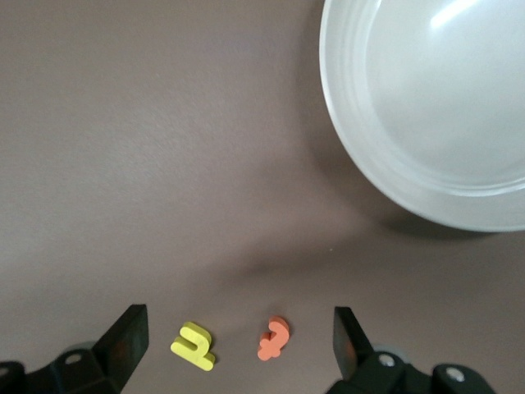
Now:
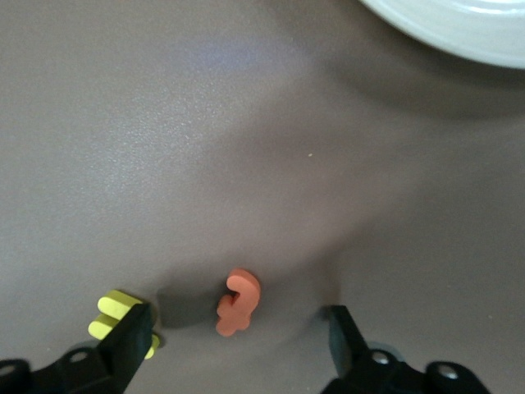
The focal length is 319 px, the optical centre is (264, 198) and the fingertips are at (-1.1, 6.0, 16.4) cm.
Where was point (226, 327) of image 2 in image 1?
[264, 354]
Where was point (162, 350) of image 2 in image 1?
[217, 365]
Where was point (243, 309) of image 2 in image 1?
[277, 343]
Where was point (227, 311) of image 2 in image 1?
[266, 344]
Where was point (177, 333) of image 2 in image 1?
[229, 354]
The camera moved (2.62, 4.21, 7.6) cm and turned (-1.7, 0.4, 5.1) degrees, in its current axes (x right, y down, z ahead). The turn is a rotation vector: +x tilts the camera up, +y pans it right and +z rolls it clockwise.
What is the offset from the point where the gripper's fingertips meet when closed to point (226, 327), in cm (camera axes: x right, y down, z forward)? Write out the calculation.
Same point in image 1: (264, 354)
Lens distortion: small
Corrected for the turn = (264, 354) rotated by (1.7, -0.4, -5.1) degrees = (275, 342)
Parallax in x = 275 - 226 = 49 px
Pixels from centre = 275 - 264 = 11 px
Depth = (focal length * move right - pixels from centre * move ahead) / parallax = (319 * 2.62 - 11 * 7.6) / 49 = (835.78 - 83.6) / 49 = 752.18 / 49 = 15.4 cm
Right of the camera = (x - centre x) * depth / focal length = (226 - 264) * 15.4 / 319 = -1.8 cm
Down from the camera = (y - centre y) * depth / focal length = (327 - 198) * 15.4 / 319 = 6.2 cm
Offset = (right, down, depth) - fingertips = (-1.8, 6.2, 15.4) - (-1.1, 6.0, 16.4) = (-0.7, 0.2, -1.0) cm
Between the fingers? yes
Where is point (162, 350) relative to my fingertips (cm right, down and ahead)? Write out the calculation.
Same point in image 1: (217, 365)
Lens distortion: small
Corrected for the turn = (217, 365) rotated by (1.7, -0.4, -5.1) degrees = (230, 357)
Parallax in x = 230 - 162 = 68 px
Pixels from centre = 230 - 264 = -34 px
Depth = (focal length * move right - pixels from centre * move ahead) / parallax = (319 * 2.62 - (-34) * 7.6) / 68 = (835.78 - (-258.4)) / 68 = 1094.18 / 68 = 16.1 cm
Right of the camera = (x - centre x) * depth / focal length = (162 - 264) * 16.1 / 319 = -5.1 cm
Down from the camera = (y - centre y) * depth / focal length = (350 - 198) * 16.1 / 319 = 7.7 cm
Offset = (right, down, depth) - fingertips = (-5.1, 7.7, 16.1) - (-1.1, 6.0, 16.4) = (-4.0, 1.7, -0.3) cm
Between the fingers? maybe
